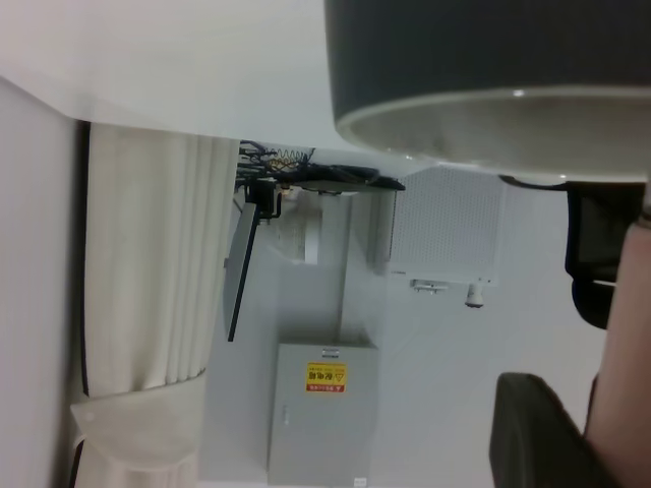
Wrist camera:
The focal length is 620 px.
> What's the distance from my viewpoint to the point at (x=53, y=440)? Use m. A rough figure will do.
0.74 meters
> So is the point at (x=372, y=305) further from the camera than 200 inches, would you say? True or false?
false
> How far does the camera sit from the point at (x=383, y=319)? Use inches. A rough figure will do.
125 inches
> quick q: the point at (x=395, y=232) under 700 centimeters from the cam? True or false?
true
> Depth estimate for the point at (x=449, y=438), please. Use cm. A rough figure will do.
322 centimeters
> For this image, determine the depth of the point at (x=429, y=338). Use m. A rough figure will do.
3.20 meters
